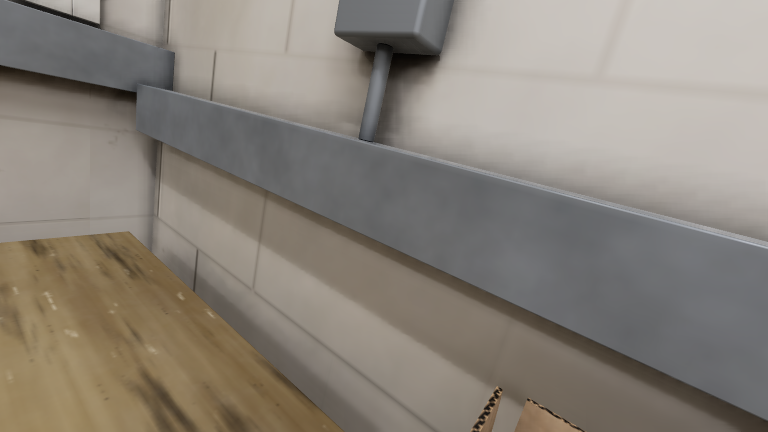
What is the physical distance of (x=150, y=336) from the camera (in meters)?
0.442

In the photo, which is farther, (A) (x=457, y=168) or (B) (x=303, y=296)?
(B) (x=303, y=296)

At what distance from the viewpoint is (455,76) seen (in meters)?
0.359

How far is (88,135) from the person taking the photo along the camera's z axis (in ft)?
2.342

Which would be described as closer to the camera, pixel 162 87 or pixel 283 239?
pixel 283 239

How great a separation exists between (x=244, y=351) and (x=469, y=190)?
38.5cm

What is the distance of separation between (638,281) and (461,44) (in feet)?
0.925

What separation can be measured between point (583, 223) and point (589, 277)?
0.132 ft

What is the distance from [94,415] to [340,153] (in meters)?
0.368

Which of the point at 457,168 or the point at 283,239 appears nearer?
the point at 457,168

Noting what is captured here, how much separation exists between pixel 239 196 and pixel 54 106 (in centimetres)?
43.6

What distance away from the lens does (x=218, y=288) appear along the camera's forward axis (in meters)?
0.696

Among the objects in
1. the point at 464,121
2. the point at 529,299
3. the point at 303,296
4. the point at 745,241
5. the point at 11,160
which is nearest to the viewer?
the point at 745,241

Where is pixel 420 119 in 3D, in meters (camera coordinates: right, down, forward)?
(0.044, -0.116, 0.388)

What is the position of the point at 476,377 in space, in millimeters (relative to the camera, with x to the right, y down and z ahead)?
(106, 185, 370)

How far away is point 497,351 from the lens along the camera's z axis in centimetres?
35.4

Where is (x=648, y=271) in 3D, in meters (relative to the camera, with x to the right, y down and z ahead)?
(0.180, 0.038, 0.219)

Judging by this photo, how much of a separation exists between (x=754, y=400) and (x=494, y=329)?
0.190 meters

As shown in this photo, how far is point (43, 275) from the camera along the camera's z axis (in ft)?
1.690

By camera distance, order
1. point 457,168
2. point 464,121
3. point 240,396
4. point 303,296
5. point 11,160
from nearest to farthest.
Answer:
point 457,168 → point 464,121 → point 240,396 → point 303,296 → point 11,160

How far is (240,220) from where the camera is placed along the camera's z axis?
0.628 metres

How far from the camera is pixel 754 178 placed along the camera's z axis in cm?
23.5

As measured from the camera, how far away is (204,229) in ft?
2.339
